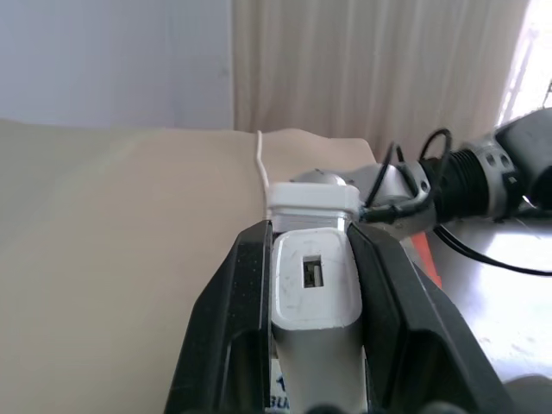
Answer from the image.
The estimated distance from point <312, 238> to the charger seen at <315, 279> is 0.5 in.
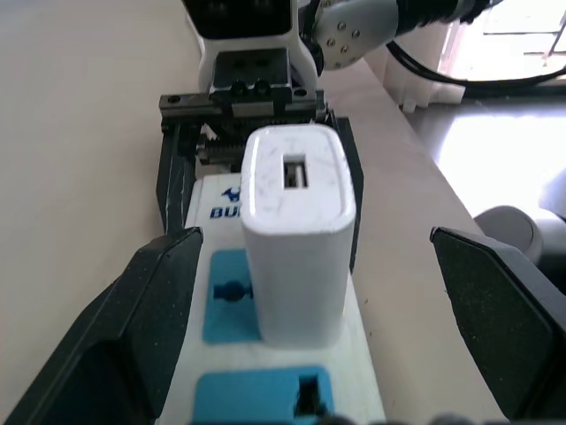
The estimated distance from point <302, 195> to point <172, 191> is 3.8 in.
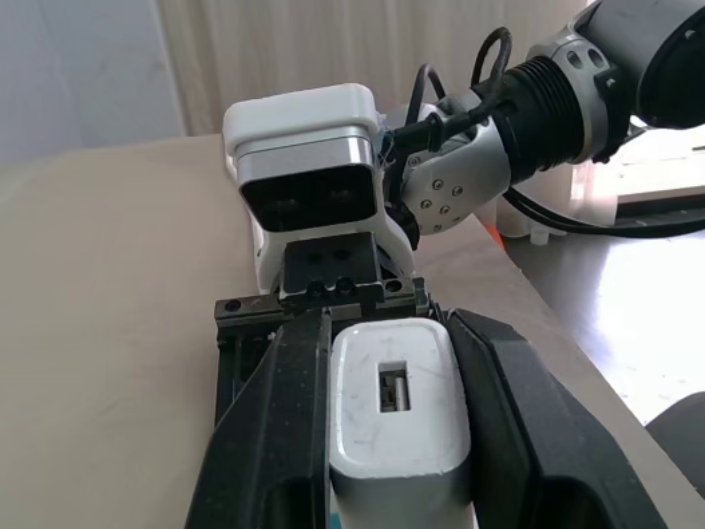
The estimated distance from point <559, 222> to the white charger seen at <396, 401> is 11.5 in.
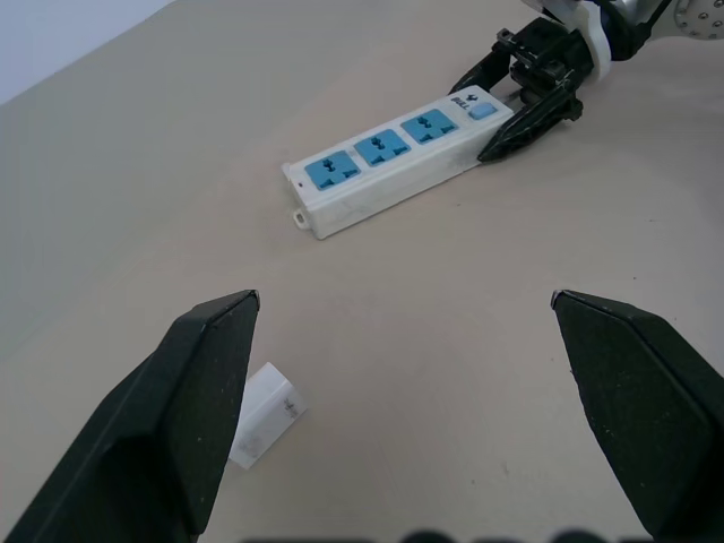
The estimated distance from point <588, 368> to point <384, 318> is 7.6 in.
